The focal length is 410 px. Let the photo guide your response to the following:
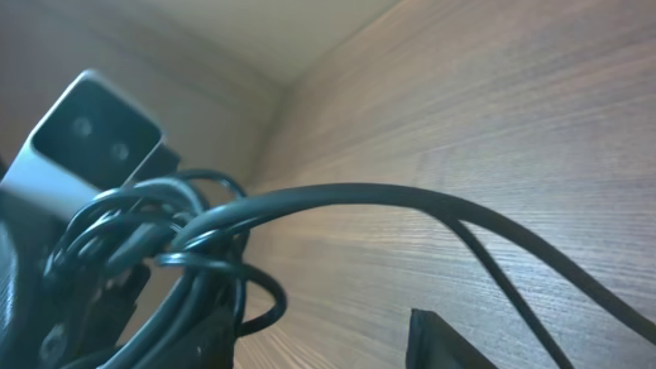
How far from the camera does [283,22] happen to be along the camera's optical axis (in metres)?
0.783

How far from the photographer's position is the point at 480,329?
27.3 cm

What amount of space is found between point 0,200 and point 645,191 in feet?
0.996

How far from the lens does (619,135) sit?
9.68 inches

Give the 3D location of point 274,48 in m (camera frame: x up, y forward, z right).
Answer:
(0.292, 0.874, -0.114)

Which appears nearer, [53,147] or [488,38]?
[53,147]

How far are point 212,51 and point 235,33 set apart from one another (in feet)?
0.344

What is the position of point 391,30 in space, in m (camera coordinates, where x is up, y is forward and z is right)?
(0.228, 0.605, 0.094)

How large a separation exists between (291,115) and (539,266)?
674mm

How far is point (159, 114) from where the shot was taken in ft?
2.897

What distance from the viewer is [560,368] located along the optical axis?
222 mm

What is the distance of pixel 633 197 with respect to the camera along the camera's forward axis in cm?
22.5

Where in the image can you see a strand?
[432, 206]

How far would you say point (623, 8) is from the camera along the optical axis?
28.0cm

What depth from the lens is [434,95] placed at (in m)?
0.435

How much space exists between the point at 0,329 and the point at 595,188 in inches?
11.31

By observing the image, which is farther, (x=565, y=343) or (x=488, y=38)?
(x=488, y=38)

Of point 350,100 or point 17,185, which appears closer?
point 17,185
